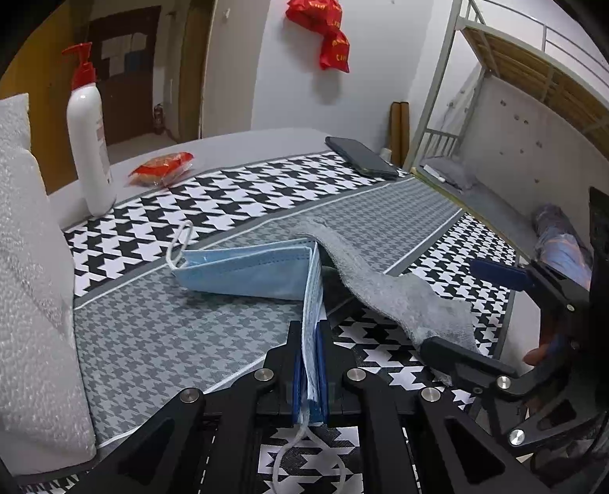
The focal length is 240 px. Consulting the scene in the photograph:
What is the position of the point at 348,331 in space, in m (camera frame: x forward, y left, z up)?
(0.151, -0.029, -0.056)

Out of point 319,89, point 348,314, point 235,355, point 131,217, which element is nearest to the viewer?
point 235,355

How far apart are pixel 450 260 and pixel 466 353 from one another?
6.72 inches

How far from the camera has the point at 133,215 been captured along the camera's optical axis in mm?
206

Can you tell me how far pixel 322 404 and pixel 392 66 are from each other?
2215 millimetres

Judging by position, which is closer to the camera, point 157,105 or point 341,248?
point 341,248

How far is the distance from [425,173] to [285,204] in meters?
1.322

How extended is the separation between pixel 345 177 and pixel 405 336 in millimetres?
245

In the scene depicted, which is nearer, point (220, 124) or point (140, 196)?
point (140, 196)

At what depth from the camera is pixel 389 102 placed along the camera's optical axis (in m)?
1.761

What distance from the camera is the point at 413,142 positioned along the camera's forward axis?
118.3 centimetres

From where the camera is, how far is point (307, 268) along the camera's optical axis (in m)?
0.141

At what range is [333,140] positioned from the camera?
1.424ft

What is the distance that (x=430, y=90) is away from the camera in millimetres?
952

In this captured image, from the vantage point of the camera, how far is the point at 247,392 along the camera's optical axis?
0.066m

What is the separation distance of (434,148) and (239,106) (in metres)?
1.298

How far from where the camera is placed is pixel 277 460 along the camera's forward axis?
84 millimetres

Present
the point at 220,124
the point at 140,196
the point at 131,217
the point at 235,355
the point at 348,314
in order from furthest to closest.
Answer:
1. the point at 220,124
2. the point at 140,196
3. the point at 131,217
4. the point at 348,314
5. the point at 235,355

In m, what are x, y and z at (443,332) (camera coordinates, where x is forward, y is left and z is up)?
(0.146, -0.101, -0.060)

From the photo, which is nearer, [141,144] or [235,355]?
[235,355]

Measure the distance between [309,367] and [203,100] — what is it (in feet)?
6.837

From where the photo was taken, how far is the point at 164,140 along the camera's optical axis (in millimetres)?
2494

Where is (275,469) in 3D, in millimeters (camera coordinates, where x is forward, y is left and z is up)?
(80, 15, -109)
